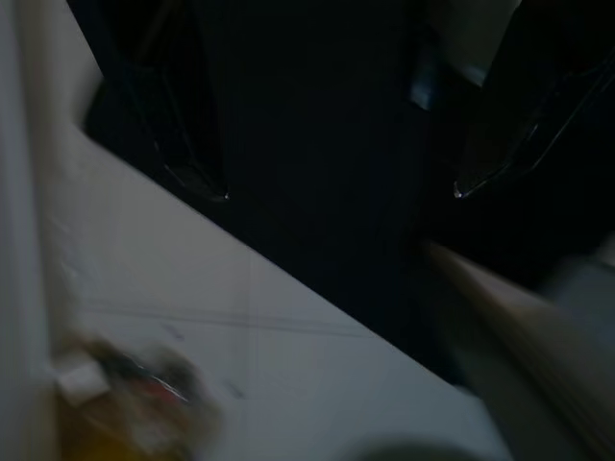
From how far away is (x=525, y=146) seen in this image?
80mm

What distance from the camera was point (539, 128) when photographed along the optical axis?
0.076m

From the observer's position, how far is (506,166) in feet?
0.275
